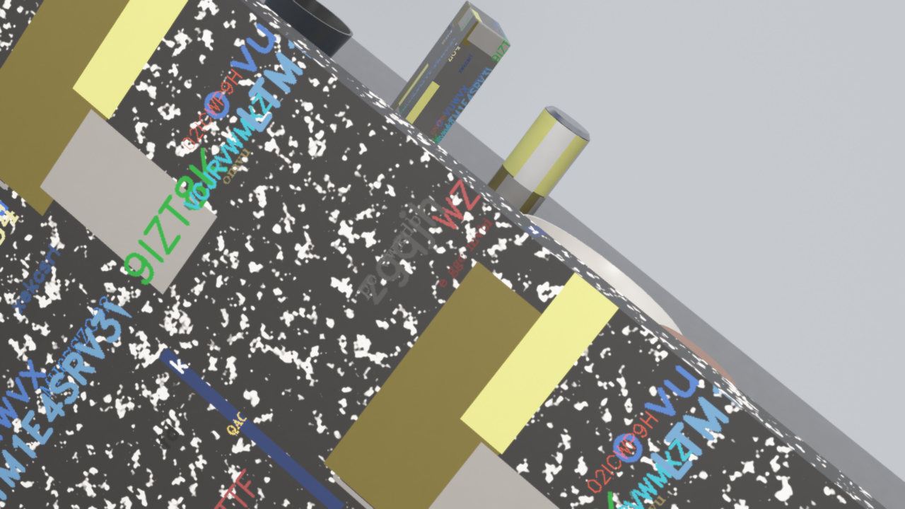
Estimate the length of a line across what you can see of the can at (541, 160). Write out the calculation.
Physical size ~ 5.1 cm
Endpoints: (518, 143), (561, 176)
Apparent size = sqrt((561 - 518)**2 + (176 - 143)**2) = 54 px
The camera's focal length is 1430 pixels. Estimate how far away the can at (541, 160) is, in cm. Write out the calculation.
Depth = focal length * physical size / apparent size = 1430 * 5.1 / 54 = 135.1 cm
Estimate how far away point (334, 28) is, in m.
1.28
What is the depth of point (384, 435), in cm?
43.6
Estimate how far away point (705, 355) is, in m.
0.95
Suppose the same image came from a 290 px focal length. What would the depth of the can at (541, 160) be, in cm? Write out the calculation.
Depth = focal length * physical size / apparent size = 290 * 5.1 / 54 = 27.4 cm
